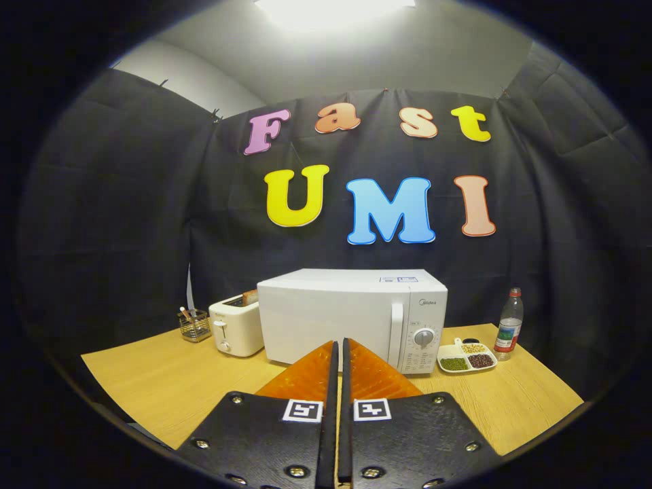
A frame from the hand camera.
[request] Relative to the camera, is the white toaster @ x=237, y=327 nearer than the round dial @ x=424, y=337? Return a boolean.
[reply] false
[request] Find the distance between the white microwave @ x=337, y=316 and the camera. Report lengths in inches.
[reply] Maybe 16.1 inches.
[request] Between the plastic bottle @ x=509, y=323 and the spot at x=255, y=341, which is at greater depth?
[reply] The spot at x=255, y=341 is deeper.
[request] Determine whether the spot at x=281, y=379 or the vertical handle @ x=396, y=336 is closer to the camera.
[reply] The spot at x=281, y=379 is closest.
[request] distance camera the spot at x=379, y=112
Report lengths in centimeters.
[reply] 91.3 centimeters.
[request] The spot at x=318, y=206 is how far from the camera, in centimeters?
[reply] About 92.2 centimeters.
